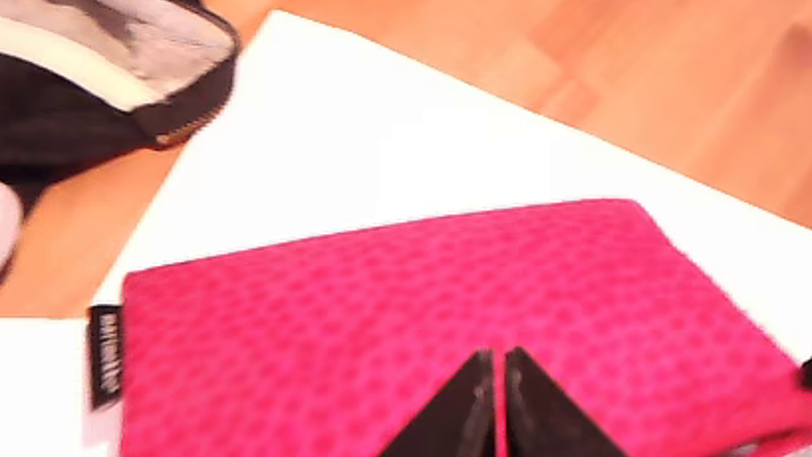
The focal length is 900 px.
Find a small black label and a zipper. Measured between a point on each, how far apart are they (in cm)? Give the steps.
Small black label: at (104, 354), depth ~ 30.5 cm
Zipper: at (737, 452), depth ~ 25.4 cm
Gap in the image plane ~ 20.0 cm
Depth gap = 30.5 - 25.4 = 5.1 cm
Straight-line distance = sqrt(gap in the image plane**2 + depth gap**2) = sqrt(20.0**2 + 5.1**2) = 20.6 cm
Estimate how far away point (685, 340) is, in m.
0.27
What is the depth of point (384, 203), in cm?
36.2
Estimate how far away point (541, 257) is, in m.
0.31
